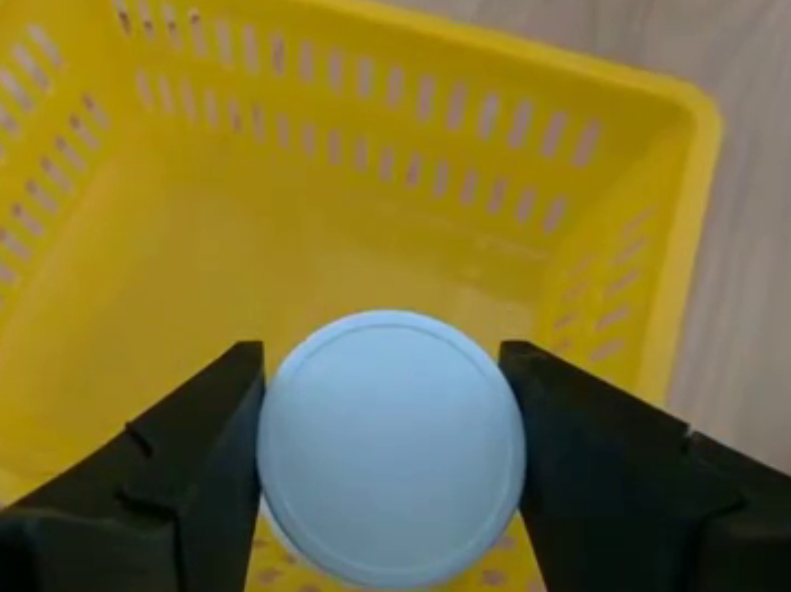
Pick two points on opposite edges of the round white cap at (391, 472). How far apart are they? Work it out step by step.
Physical size ≈ 3.6 cm
Edge pixels: (391, 311), (391, 588)
Size in the image = 588 - 311 = 277 px
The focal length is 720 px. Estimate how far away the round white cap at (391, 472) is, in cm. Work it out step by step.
Distance = focal length * physical size / size in the image = 720 * 3.6 / 277 = 9.4 cm
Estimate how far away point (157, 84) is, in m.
0.19
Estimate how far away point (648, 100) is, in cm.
13.6
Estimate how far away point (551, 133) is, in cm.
15.0
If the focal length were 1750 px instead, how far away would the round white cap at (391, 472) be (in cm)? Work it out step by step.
Distance = focal length * physical size / size in the image = 1750 * 3.6 / 277 = 22.7 cm
